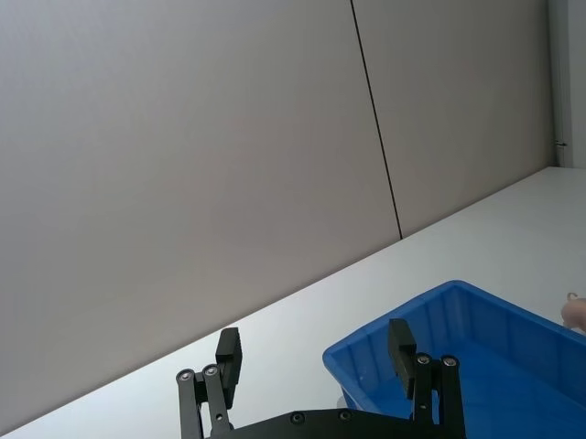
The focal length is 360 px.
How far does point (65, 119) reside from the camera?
438 mm

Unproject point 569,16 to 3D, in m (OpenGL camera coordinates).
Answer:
(0.519, 0.375, -0.677)

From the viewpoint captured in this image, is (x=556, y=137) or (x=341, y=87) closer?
(x=341, y=87)

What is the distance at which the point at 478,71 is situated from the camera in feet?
2.226

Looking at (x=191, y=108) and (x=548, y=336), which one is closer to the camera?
(x=548, y=336)

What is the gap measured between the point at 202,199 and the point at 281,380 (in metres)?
0.266

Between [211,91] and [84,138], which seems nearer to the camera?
[84,138]

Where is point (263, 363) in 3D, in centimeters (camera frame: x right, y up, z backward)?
(-4.0, -19.2, -46.2)

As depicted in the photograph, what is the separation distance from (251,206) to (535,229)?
0.461m

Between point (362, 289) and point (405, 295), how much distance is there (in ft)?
0.226

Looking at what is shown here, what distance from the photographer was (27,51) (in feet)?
1.353

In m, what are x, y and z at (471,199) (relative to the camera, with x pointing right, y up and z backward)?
(0.364, 0.029, -0.741)

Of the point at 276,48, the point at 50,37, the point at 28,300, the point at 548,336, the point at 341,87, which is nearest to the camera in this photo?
the point at 548,336

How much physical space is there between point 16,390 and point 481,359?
565mm

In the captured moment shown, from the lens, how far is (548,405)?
1.001 feet

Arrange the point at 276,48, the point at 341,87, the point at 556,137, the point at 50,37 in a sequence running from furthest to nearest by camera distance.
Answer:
1. the point at 556,137
2. the point at 341,87
3. the point at 276,48
4. the point at 50,37

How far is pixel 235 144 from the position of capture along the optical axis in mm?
529

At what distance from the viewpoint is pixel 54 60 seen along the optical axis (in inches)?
16.69

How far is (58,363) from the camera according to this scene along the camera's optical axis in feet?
1.570

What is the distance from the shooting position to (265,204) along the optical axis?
565 millimetres

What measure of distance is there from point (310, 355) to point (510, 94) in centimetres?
64.7

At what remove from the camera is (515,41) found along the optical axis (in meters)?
0.697

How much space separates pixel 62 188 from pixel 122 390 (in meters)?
0.276
